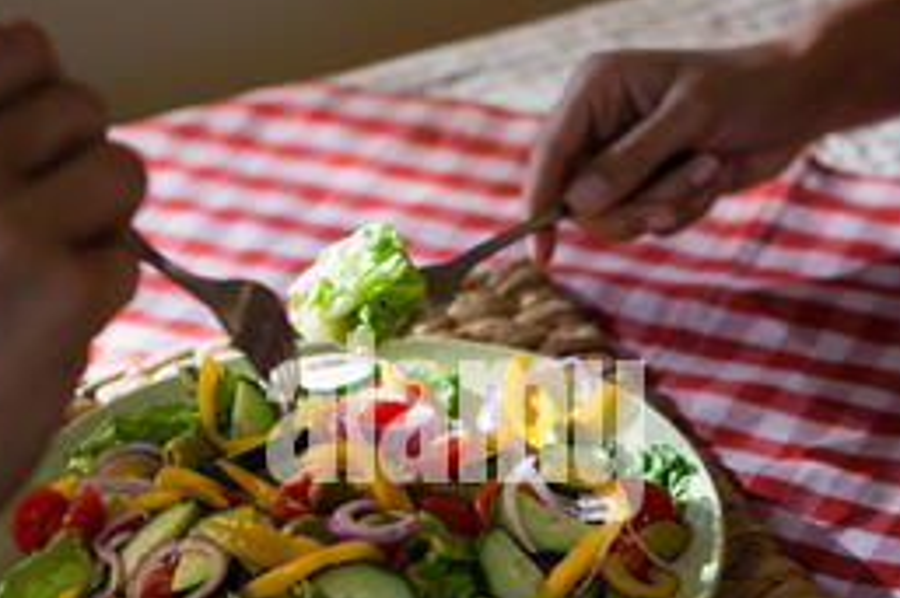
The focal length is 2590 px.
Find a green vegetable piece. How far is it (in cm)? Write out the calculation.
Pixel: (358, 288)
Endpoints: (292, 323), (407, 260)
Size in the image = √((407 - 292)² + (323 - 260)²) = 131 px
Real size ≈ 5.2 cm
Depth = focal length · real size / size in the image = 2590 · 5.2 / 131 = 102.8 cm
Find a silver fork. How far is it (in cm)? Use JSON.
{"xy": [218, 295], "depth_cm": 98.0}
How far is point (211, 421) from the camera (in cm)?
98.2
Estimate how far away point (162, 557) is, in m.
0.904
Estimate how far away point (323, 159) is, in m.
1.265
